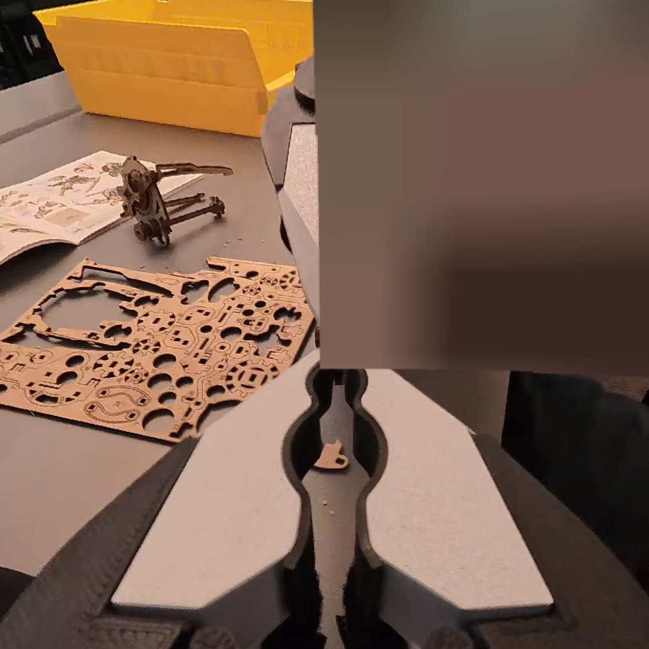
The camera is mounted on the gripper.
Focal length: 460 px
Question: Work out whether the spot at pixel <543, 499> or the punched-out plywood sheet at <150, 347> is the more distant one.
Answer: the punched-out plywood sheet at <150, 347>

Question: Is the yellow bin at <174, 69> nearer the camera than the spot at pixel <393, 392> is?
Answer: nope

Question: Could you figure out which of the dark part-built model at <156, 205> and the spot at pixel <411, 490> is farther away?
Answer: the dark part-built model at <156, 205>

Question: Are the camera and the spot at pixel <249, 162> separated by more than 0.2 m?
Answer: yep

